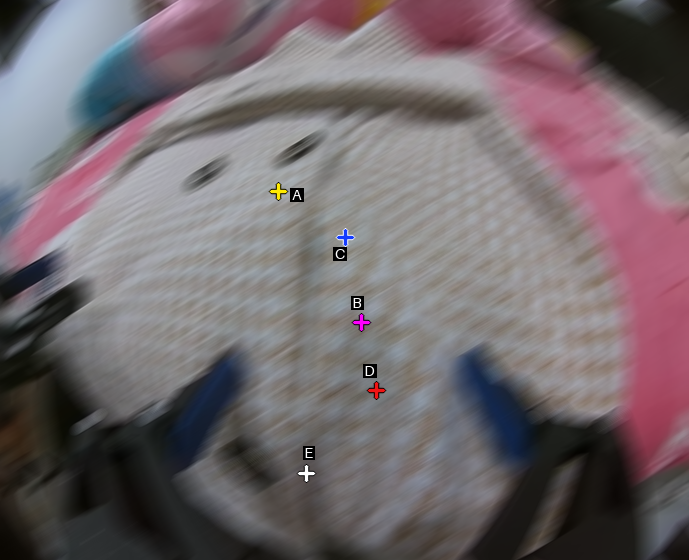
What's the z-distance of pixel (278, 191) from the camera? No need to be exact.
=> 13 cm
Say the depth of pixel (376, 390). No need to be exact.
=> 9 cm
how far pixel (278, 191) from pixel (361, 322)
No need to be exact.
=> 8 cm
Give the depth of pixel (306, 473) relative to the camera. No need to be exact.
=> 8 cm
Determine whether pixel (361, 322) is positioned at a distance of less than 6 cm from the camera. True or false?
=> False
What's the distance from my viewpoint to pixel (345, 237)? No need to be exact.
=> 11 cm
